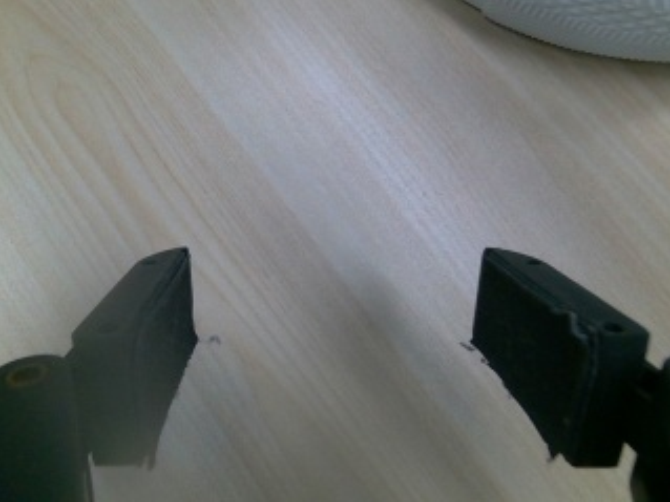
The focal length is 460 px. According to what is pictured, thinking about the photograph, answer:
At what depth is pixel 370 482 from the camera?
0.138 m

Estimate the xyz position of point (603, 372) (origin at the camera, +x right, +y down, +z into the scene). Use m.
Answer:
(0.039, 0.018, 0.071)

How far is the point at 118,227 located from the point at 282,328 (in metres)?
0.060

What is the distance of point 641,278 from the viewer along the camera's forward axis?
0.496 ft

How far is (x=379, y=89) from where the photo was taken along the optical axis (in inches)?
5.85

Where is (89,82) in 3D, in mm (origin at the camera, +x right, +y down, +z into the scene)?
(-80, -54, 140)

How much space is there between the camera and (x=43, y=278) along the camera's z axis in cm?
13.4

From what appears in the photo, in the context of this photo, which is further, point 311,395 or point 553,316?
point 311,395

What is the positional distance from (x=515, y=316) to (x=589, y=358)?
18 millimetres

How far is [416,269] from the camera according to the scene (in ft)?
0.476

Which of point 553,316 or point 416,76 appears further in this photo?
point 416,76

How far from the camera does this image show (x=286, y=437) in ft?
0.450

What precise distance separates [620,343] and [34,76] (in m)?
0.170

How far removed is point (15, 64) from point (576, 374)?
174 millimetres

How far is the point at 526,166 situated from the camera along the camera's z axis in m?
0.151

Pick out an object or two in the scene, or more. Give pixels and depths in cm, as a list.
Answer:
- white ribbed shoe sole (626, 24): 13.5 cm

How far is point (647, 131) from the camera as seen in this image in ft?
0.510
